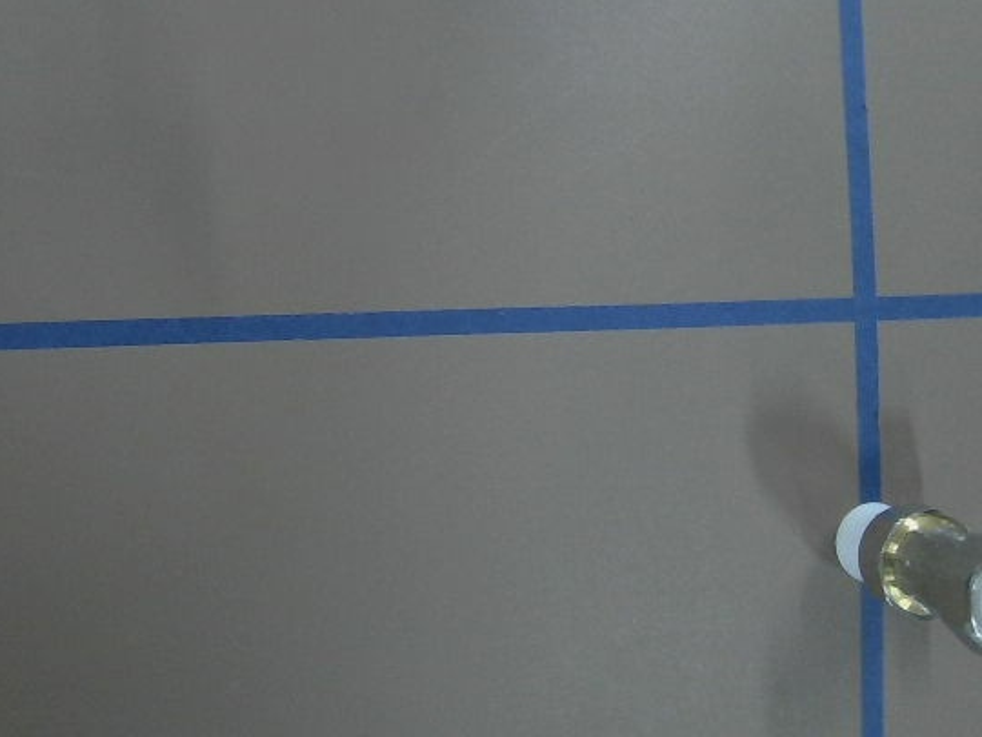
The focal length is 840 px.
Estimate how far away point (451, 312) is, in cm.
33.2
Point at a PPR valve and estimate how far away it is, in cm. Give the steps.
Location: (915, 555)
Opposite edges: (898, 610), (949, 517)
Size in the image = sqrt((949 - 898)^2 + (610 - 517)^2) = 106 px
Actual size ≈ 3.9 cm
Distance from the camera = focal length * actual size / size in the image = 840 * 3.9 / 106 = 30.9 cm
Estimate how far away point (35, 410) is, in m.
0.317
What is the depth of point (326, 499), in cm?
32.8
